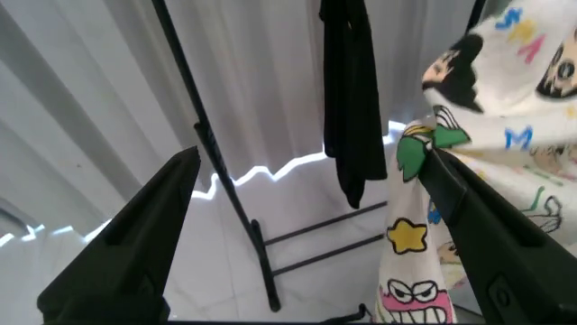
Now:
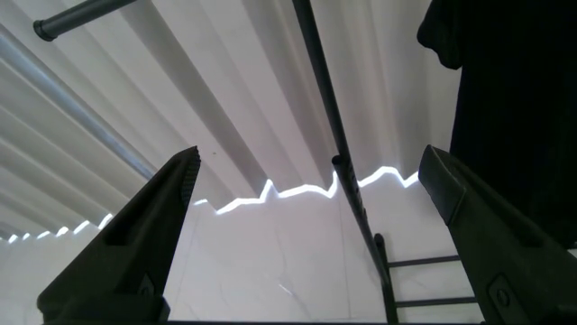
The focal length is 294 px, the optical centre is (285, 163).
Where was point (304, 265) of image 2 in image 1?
[188, 266]
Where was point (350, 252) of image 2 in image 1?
[232, 243]
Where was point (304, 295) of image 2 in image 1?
[190, 293]
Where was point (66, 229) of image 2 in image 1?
out of view
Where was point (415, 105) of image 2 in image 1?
[272, 107]
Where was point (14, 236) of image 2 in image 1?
out of view
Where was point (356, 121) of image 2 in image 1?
[225, 123]
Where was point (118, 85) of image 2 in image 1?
out of view
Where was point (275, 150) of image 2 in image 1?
[149, 155]
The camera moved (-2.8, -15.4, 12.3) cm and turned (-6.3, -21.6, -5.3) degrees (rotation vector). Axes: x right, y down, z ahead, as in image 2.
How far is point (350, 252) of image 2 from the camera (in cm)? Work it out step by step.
Match in image 1: (232, 243)
Lens distortion: small
Corrected for the turn = (232, 243) rotated by (6.3, 21.6, 5.3) degrees = (338, 209)
Shift in y = 209 - 252 = -43 px
Pixels from centre = 209 - 163 = 46 px
Depth = (focal length * move down - pixels from centre * move ahead) / shift = (294 * (-15.4) - 46 * 12.3) / (-43) = (-4527.6 - 565.8) / (-43) = -5093.4 / (-43) = 118.5 cm
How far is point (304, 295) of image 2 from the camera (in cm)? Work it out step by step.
Match in image 1: (190, 293)
Lens distortion: small
Corrected for the turn = (190, 293) rotated by (6.3, 21.6, 5.3) degrees = (296, 247)
Shift in y = 247 - 295 = -48 px
Pixels from centre = 247 - 163 = 84 px
Depth = (focal length * move down - pixels from centre * move ahead) / shift = (294 * (-15.4) - 84 * 12.3) / (-48) = (-4527.6 - 1033.2) / (-48) = -5560.8 / (-48) = 115.9 cm
